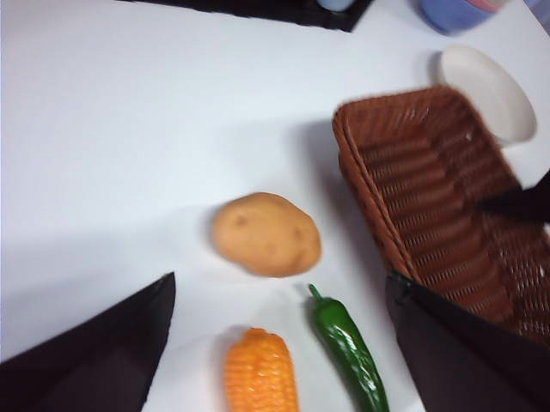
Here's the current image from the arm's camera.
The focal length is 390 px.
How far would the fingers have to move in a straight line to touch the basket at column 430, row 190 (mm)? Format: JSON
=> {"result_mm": 350}
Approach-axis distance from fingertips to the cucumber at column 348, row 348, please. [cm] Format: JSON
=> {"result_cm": 13.6}
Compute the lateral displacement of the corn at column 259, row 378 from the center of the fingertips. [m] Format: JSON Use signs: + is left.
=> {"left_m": 0.014}
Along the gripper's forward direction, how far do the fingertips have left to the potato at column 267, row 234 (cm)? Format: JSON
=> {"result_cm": 15.5}
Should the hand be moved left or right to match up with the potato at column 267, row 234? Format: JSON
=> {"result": "left"}
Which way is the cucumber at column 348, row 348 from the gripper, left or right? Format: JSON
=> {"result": "right"}
